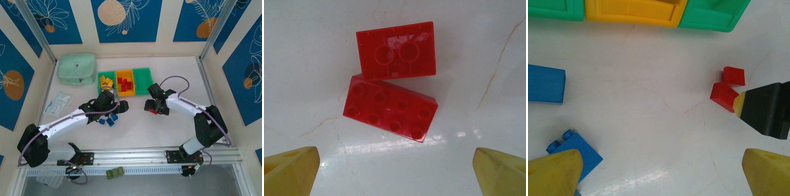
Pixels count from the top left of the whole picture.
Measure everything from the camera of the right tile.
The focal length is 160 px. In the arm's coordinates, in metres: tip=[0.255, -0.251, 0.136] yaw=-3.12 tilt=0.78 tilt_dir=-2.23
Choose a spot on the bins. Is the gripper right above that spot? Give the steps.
Bins: pixel (631, 10)
Going straight down, the gripper lands at: (610, 138)
Offset right in the image ≈ 0.008 m
Offset up in the image ≈ 0.145 m
Image right, in the arm's axes = (cos(yaw), sin(yaw)) = (cos(-3.12), sin(-3.12)) = (-1.000, -0.022)
Image up, in the arm's axes = (-sin(yaw), cos(yaw)) = (0.022, -1.000)
Move = offset right × image right + offset up × image up = 0.008 × (-1.000, -0.022) + 0.145 × (0.022, -1.000) = (-0.005, -0.145) m
Target = tip + move = (0.255, -0.251) + (-0.005, -0.145) = (0.250, -0.396) m
Length of the move = √((-0.005)² + (-0.145)²) = 0.145 m
Lined up (within 0.02 m)? 0.145 ≥ 0.02, so no
